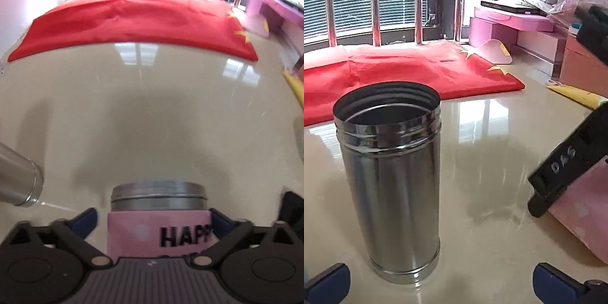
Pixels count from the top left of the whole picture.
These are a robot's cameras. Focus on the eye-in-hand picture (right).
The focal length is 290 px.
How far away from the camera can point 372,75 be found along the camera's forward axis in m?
0.569

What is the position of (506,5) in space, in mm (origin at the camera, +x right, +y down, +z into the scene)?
(144, -422, 736)

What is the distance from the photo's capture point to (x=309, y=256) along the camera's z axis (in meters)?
0.229

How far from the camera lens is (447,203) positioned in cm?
30.0

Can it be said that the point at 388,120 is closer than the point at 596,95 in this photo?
Yes

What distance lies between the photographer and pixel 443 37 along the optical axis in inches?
36.63

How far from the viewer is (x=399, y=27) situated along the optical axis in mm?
846

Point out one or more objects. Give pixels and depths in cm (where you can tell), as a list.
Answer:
- red cloth (351, 88)
- tall steel cup (392, 184): 16.2 cm

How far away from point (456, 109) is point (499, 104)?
83 mm

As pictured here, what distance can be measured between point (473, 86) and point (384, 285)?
1.395 ft

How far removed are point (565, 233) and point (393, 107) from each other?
0.210 metres

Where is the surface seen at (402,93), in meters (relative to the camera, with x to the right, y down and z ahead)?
(-0.033, -0.038, 0.178)

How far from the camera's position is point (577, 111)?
52.1 cm

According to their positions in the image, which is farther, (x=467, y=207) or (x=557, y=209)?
(x=467, y=207)

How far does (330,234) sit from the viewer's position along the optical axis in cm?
25.3

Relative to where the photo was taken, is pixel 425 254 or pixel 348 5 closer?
pixel 425 254

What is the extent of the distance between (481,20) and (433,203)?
0.761 meters

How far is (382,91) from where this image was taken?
178 millimetres
